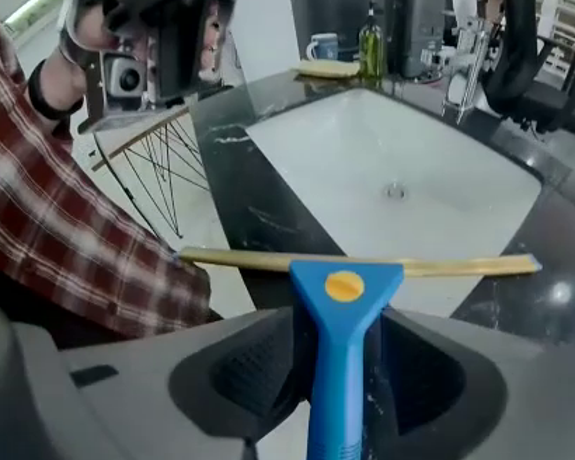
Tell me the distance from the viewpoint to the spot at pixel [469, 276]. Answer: 14.0 centimetres
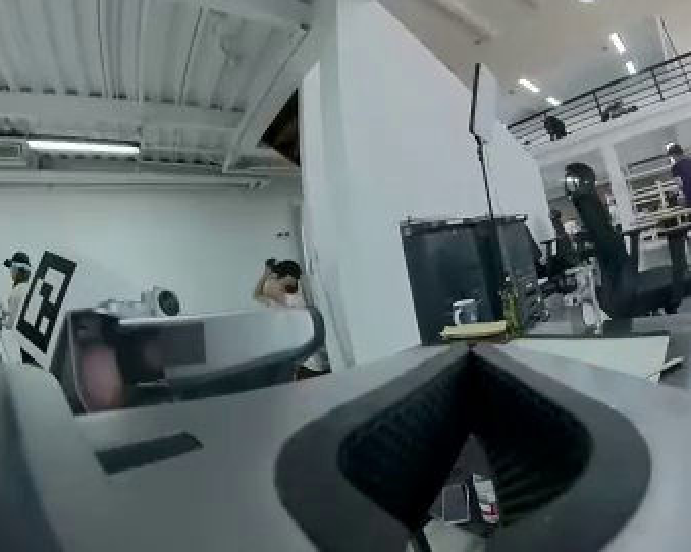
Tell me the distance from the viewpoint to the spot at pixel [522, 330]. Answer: 83.8 centimetres
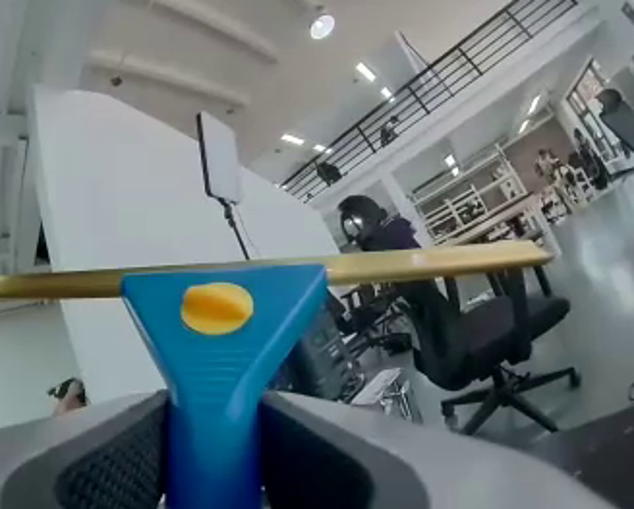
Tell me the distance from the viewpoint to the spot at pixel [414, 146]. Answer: 533.5 centimetres
